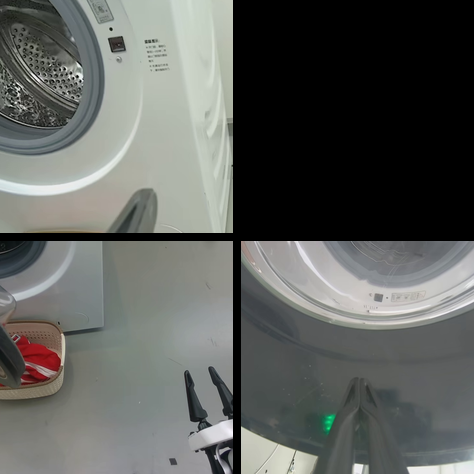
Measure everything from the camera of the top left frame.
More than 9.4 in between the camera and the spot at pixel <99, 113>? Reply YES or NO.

YES.

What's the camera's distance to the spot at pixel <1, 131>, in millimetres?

It's about 625 mm away.

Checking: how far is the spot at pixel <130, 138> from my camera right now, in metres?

Maybe 0.537 m.

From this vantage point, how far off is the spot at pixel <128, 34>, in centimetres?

I'd say 48.3 cm.

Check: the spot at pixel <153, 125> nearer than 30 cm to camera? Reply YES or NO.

NO.

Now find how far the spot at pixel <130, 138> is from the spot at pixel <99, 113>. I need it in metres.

roughly 0.059 m

